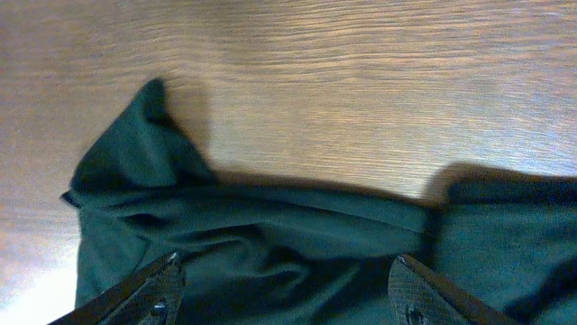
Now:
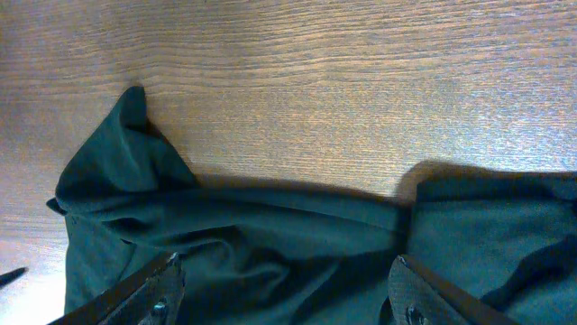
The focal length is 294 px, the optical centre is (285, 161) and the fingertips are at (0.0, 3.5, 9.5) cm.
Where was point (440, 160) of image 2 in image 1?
[471, 162]
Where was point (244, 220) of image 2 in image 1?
[265, 219]
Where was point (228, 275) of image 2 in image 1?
[246, 274]
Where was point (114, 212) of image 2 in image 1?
[130, 207]
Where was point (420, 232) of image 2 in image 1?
[448, 235]
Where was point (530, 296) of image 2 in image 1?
[561, 303]
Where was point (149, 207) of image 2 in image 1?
[166, 203]
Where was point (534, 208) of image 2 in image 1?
[568, 214]
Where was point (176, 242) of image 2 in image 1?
[192, 239]
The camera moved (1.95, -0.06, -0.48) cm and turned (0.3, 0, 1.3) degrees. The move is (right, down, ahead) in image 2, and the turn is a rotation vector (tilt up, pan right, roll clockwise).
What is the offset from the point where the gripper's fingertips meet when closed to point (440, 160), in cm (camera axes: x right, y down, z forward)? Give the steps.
In image 1: (471, 162)
Lens distortion: small
With the camera's turn undone = (471, 162) rotated by (-0.3, 0, -1.3) degrees = (471, 159)
Shift in x = 471 - 440 = 31 px
Pixels from centre = 471 - 285 = 186 px
Depth = (focal length * move right - pixels from centre * move ahead) / shift = (294 * 1.95 - 186 * (-0.48)) / 31 = (573.3 - (-89.28)) / 31 = 662.58 / 31 = 21.4 cm
Right of the camera = (x - centre x) * depth / focal length = (440 - 285) * 21.4 / 294 = 11.3 cm
Down from the camera = (y - centre y) * depth / focal length = (160 - 161) * 21.4 / 294 = -0.1 cm
Offset = (right, down, depth) - fingertips = (11.3, -0.1, 21.4) - (0.0, 3.5, 9.5) = (11.3, -3.6, 11.9) cm
If I closed now, would that point be between the fingertips? no
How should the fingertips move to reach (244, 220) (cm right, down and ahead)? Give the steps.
In image 1: (265, 219)
Lens distortion: small
With the camera's turn undone = (265, 219) rotated by (-0.3, 0, -1.3) degrees = (266, 221)
Shift in x = 266 - 244 = 22 px
Pixels from centre = 266 - 285 = -19 px
Depth = (focal length * move right - pixels from centre * move ahead) / shift = (294 * 1.95 - (-19) * (-0.48)) / 22 = (573.3 - 9.12) / 22 = 564.18 / 22 = 25.6 cm
Right of the camera = (x - centre x) * depth / focal length = (244 - 285) * 25.6 / 294 = -3.6 cm
Down from the camera = (y - centre y) * depth / focal length = (220 - 161) * 25.6 / 294 = 5.1 cm
Offset = (right, down, depth) - fingertips = (-3.6, 5.1, 25.6) - (0.0, 3.5, 9.5) = (-3.6, 1.6, 16.1) cm
If I closed now, would that point be between the fingertips? no
